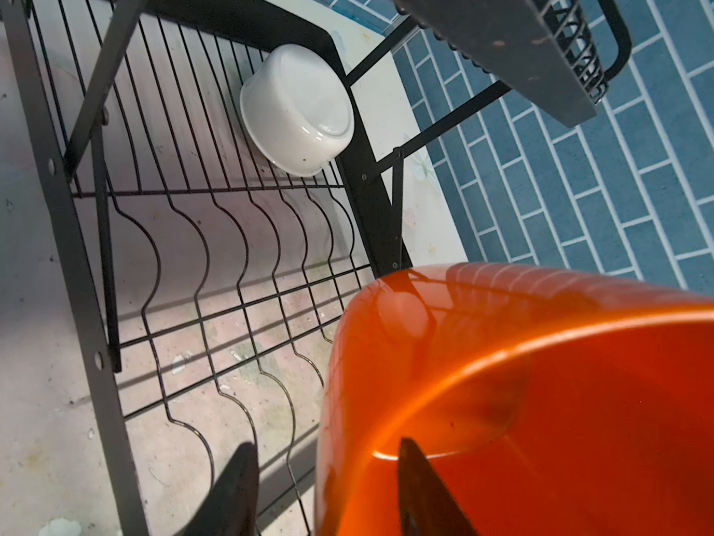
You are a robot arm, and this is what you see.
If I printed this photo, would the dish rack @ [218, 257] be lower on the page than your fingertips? No
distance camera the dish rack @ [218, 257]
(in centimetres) 27.9 cm
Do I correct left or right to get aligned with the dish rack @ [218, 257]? Left
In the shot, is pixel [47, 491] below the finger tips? Yes
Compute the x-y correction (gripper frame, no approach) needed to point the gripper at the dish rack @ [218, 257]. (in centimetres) Left: 8.6 cm; down: 4.6 cm
